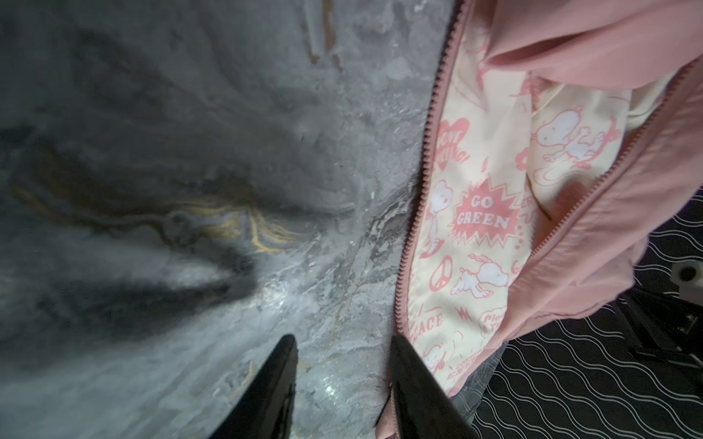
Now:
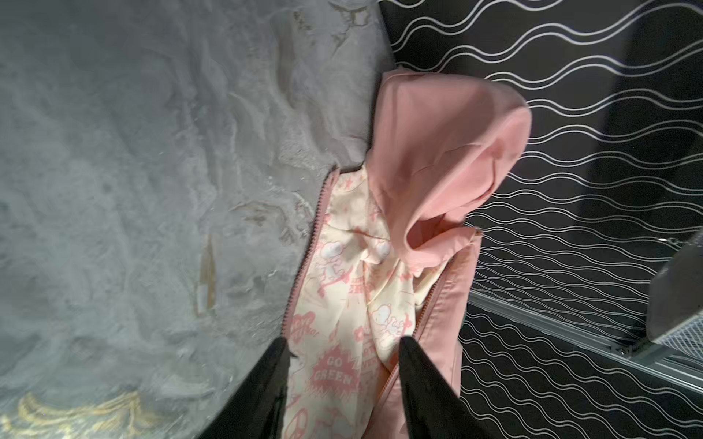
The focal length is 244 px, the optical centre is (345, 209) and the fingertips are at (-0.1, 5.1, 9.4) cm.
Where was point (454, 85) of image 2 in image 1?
out of view
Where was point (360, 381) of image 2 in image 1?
[518, 223]
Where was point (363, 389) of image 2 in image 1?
[518, 234]
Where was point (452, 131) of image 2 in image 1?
out of view
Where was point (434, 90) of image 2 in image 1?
out of view
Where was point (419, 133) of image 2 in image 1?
out of view
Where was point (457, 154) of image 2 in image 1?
out of view
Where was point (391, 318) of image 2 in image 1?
[580, 131]
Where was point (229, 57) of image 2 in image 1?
out of view
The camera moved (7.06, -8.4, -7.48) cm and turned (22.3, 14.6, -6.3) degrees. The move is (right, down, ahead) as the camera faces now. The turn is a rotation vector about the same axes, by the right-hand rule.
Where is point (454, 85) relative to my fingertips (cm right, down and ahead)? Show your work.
Same point in image 1: out of view, so can't triangulate
Depth by eye ~ 21.3 cm
Right of the camera ~ 9.5 cm
Down from the camera ~ -10.1 cm
Offset = (right, down, depth) - fingertips = (9.5, -10.1, 21.3) - (-0.1, 5.1, 9.4) = (9.6, -15.2, 11.9) cm
Between the fingers? no
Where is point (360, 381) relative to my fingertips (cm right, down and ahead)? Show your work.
Same point in image 1: (518, 223)
Lens distortion: small
Without the rotation = (518, 223) rotated by (-22.3, -14.6, 6.3) degrees = (443, 333)
Shift in x = 443 - 360 = 83 px
Pixels from centre = 443 - 345 = 98 px
Depth = (focal length * move right - pixels from centre * move ahead) / shift = (244 * 7.06 - 98 * (-7.48)) / 83 = (1722.64 - (-733.04)) / 83 = 2455.68 / 83 = 29.6 cm
Right of the camera ~ 1.8 cm
Down from the camera ~ 19.6 cm
Offset = (right, down, depth) - fingertips = (1.8, 19.6, 29.6) - (-0.1, 5.1, 9.4) = (1.9, 14.5, 20.2) cm
Between the fingers? no
